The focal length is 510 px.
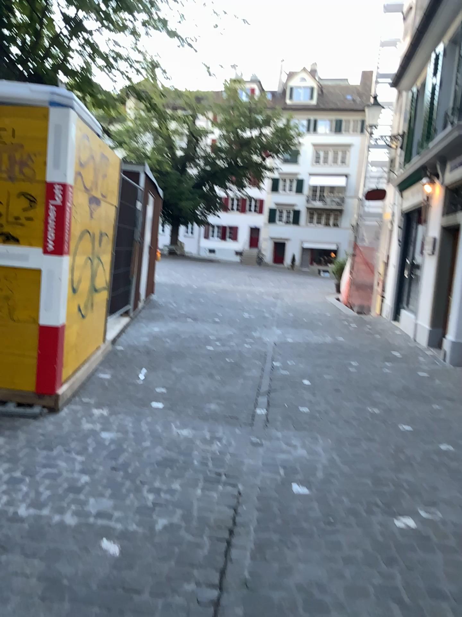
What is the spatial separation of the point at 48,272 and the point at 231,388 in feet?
6.91

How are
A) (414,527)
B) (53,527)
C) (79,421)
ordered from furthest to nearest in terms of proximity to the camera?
(79,421) → (414,527) → (53,527)

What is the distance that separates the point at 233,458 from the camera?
3164 mm

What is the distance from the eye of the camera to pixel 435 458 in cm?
324

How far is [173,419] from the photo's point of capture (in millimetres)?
4043

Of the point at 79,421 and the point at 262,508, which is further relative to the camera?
the point at 79,421

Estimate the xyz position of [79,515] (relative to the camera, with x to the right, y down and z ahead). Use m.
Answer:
(-0.70, 0.99, 2.38)

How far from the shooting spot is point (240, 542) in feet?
7.49

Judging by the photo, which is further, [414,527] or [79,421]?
[79,421]

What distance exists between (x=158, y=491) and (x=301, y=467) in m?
0.86

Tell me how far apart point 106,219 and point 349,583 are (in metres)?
3.64

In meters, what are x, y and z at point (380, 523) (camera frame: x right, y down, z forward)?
(0.74, 1.09, 2.52)

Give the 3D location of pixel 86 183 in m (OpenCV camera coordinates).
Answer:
(-1.27, -1.04, 4.52)

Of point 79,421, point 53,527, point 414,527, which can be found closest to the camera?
point 53,527

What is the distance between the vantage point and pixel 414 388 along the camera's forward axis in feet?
16.0

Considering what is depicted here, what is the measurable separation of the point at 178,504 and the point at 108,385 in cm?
227

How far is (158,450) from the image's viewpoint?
3.28 m

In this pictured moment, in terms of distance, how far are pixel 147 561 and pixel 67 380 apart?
7.58ft

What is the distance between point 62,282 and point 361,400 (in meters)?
2.62

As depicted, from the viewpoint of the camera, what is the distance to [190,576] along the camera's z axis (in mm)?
2045

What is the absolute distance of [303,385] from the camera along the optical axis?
15.8ft

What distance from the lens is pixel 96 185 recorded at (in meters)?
4.55

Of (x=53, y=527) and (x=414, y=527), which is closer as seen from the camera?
(x=53, y=527)
